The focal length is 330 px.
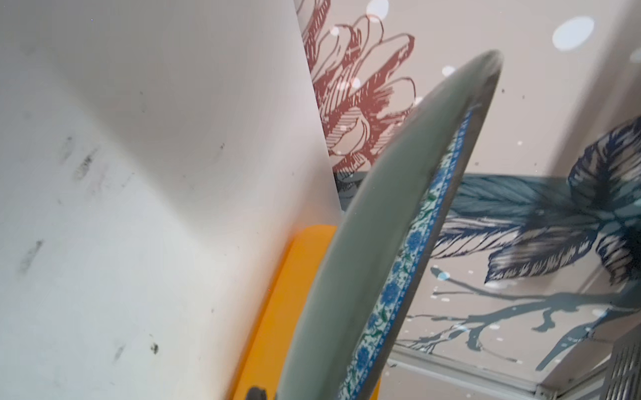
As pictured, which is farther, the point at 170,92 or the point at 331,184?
the point at 331,184

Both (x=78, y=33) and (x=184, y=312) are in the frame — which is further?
(x=184, y=312)

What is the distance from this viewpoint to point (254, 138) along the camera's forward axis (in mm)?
241

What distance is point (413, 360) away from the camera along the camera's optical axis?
0.916 m

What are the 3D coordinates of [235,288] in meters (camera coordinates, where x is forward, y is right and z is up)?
(0.236, -0.063, -0.060)

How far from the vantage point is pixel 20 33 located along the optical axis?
96mm

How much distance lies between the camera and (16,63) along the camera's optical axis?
0.096m

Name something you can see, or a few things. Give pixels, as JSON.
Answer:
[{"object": "plate", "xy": [390, 230]}]

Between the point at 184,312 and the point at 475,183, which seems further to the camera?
the point at 475,183

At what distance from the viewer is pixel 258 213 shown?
0.843 feet

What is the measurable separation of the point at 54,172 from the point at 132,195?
0.116 feet

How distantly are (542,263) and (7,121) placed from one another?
1.931 feet

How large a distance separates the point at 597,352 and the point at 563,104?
53.8 cm

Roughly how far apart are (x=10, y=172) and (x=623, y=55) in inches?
15.16

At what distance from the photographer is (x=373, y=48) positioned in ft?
1.043

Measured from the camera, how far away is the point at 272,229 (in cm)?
28.4

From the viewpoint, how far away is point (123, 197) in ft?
0.454

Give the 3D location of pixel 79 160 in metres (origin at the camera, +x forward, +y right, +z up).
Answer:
(0.118, -0.093, 0.015)
